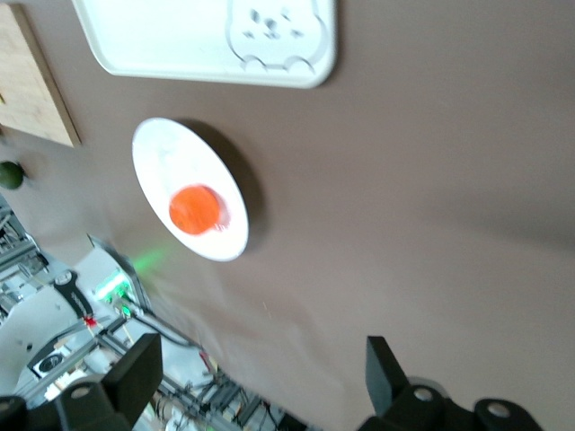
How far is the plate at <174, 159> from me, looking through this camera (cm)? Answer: 51cm
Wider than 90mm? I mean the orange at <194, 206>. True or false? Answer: false
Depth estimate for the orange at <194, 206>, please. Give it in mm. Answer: 479mm
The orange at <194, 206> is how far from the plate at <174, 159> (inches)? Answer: 4in
